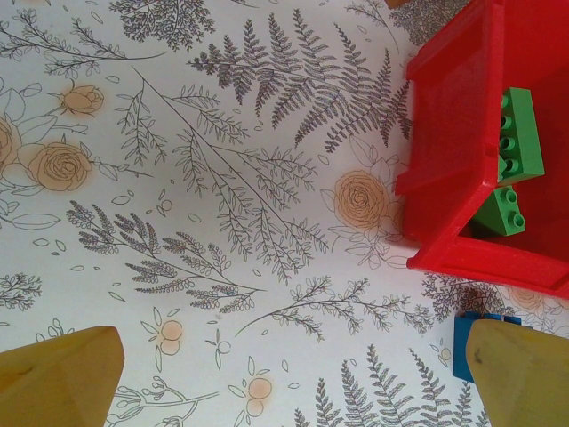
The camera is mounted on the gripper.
Plotting raw top-origin pixel (x, y) centers on a standard y-up chart, which point sits nearer the chart's top, the blue lego located at x=463, y=322 or the green brick located at x=520, y=150?

the blue lego

Pushing the blue lego located at x=463, y=322 rightward: does that bring it nearer the image centre?

no

In the camera image, which side of the green brick located at x=520, y=150, left or right, is the one nearer the gripper?

left

In a coordinate system for this image where y increases upward, would the blue lego located at x=463, y=322 get a higher y value than the green brick located at x=520, y=150?

no

